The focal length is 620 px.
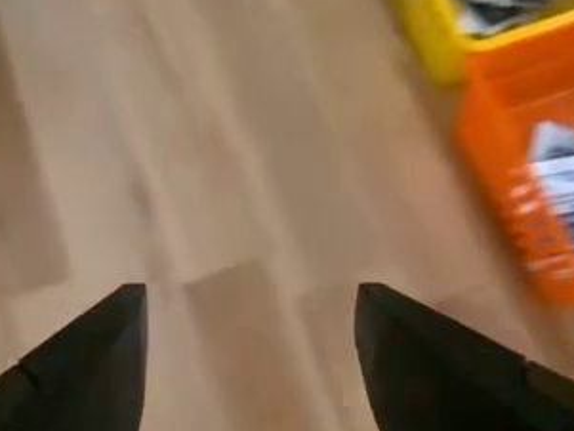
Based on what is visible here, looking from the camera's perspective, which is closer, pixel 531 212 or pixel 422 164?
pixel 531 212

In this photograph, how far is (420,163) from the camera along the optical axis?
0.30 meters

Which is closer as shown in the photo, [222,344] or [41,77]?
[222,344]

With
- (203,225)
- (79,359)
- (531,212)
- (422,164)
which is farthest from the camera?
(422,164)

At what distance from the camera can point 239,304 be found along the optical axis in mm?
270

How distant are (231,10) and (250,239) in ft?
0.39

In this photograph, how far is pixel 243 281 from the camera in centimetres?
27.3

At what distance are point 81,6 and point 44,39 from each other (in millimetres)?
25

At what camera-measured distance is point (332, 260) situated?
281 millimetres

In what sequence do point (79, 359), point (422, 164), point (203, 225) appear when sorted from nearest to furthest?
point (79, 359)
point (203, 225)
point (422, 164)

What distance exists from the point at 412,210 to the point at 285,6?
12.0 centimetres

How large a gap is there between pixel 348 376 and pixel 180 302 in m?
0.08

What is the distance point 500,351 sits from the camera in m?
0.08

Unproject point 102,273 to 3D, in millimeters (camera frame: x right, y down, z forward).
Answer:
(-82, 26, 265)

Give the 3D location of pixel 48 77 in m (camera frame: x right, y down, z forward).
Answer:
(-0.116, -0.067, 0.286)

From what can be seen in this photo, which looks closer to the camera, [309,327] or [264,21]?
[309,327]

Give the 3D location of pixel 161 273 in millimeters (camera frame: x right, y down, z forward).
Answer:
(-56, 25, 269)

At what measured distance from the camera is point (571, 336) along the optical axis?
0.28 metres

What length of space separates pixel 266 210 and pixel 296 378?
74mm

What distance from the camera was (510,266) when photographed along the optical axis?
0.29 m

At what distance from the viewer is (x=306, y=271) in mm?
278

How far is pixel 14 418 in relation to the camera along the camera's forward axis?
2.32 inches

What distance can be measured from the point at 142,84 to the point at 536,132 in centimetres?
18.4
